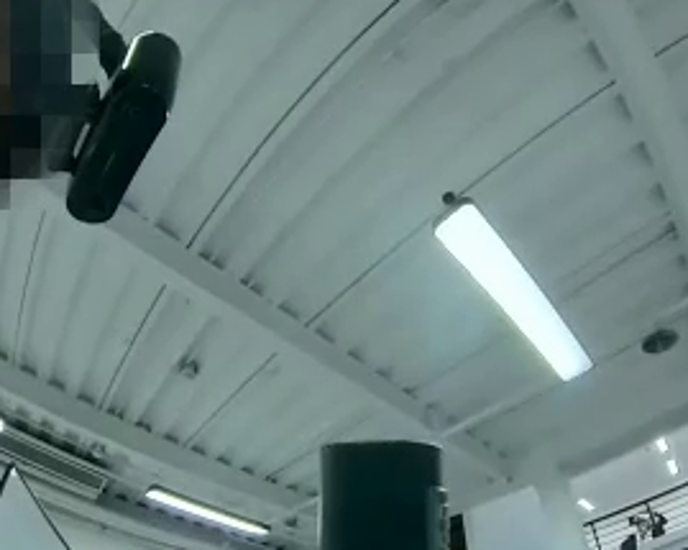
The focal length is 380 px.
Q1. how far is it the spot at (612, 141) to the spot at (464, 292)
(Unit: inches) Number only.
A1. 38.7

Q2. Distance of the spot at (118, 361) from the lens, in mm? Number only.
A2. 2328

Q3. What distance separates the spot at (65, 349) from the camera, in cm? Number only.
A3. 228.3

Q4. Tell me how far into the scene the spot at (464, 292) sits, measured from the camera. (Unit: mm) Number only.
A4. 1958

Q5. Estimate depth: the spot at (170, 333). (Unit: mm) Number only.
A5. 2189

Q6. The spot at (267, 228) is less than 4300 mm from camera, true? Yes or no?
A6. Yes

